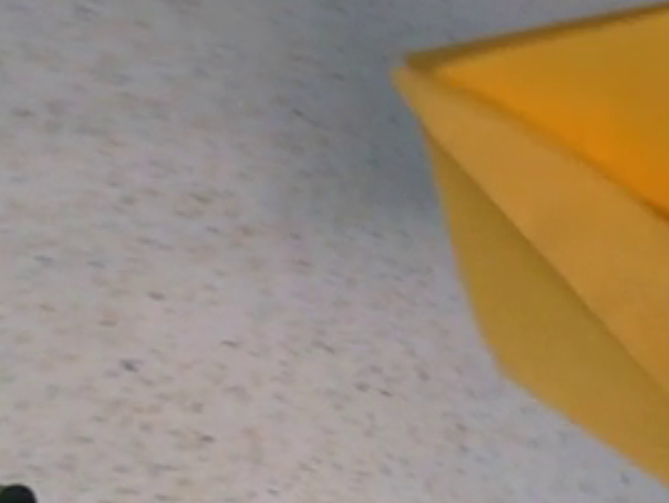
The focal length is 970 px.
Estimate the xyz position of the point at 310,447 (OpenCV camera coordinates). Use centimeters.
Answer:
(-0.8, 7.4, 37.5)

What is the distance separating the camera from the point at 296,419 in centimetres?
37.3

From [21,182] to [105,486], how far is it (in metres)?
0.105

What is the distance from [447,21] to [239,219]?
0.508 ft

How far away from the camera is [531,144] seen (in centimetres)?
22.9

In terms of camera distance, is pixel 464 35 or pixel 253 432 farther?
pixel 464 35

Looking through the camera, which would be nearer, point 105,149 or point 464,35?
point 105,149

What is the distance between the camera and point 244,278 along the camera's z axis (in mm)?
371

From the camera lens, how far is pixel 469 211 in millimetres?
261

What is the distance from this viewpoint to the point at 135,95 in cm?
35.9

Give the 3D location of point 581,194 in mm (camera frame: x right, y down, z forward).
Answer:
(60, -14, 229)

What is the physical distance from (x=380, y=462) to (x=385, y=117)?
0.146 metres

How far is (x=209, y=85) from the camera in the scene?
1.234ft

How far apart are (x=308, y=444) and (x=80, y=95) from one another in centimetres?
15.4

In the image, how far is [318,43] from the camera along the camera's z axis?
1.341 feet

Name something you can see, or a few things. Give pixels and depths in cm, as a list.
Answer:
- paper plane (610,211): 22.8 cm

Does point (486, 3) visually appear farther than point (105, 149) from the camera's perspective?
Yes

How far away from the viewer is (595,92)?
0.724 ft
